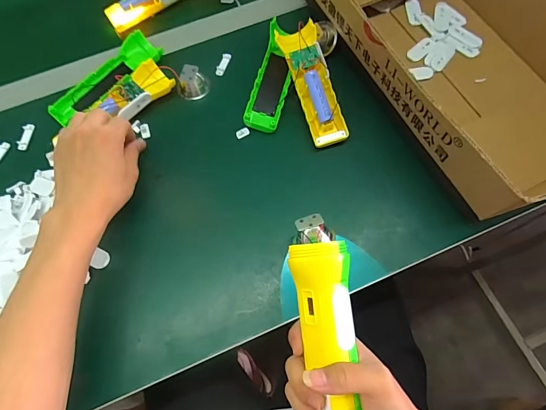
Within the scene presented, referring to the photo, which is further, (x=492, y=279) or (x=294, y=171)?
(x=492, y=279)

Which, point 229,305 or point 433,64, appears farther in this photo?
point 433,64

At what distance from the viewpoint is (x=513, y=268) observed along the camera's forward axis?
3.656 feet

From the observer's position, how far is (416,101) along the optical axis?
0.36 m

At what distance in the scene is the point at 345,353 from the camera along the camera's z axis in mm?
262

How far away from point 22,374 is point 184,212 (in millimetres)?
208

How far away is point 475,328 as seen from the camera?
103.2cm

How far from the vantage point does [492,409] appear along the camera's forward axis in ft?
3.08

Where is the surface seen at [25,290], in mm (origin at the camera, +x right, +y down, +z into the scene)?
(-207, 71, 283)

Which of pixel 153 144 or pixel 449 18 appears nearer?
pixel 153 144

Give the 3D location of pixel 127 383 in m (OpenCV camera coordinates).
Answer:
(-0.145, 0.178, 0.338)

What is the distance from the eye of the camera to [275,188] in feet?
1.35

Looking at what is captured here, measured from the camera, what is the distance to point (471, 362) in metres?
1.02

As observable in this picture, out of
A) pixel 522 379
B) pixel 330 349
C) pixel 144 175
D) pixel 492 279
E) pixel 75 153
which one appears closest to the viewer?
pixel 330 349

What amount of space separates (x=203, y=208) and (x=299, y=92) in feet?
0.61

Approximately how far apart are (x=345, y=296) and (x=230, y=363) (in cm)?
37.6

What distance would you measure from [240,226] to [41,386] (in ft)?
0.75

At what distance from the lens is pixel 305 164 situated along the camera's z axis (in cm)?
41.6

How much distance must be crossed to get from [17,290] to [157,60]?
1.067 ft

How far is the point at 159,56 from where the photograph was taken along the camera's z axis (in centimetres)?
45.4

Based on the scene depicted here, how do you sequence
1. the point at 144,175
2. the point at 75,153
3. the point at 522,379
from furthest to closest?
the point at 522,379 → the point at 144,175 → the point at 75,153

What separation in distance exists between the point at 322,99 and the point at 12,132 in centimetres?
39.9

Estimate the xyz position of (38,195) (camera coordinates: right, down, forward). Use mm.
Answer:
(-273, -11, 394)
